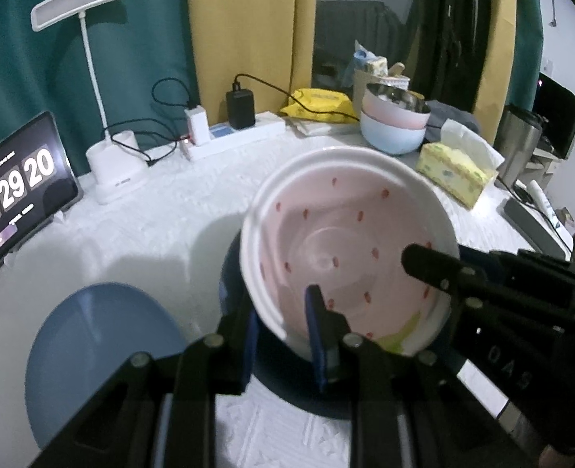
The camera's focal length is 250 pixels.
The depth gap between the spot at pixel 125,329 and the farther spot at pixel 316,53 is 46.7 centimeters.
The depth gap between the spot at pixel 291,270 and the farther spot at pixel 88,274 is 6.4 centimeters.
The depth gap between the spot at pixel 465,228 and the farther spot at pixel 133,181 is 5.8 centimeters.
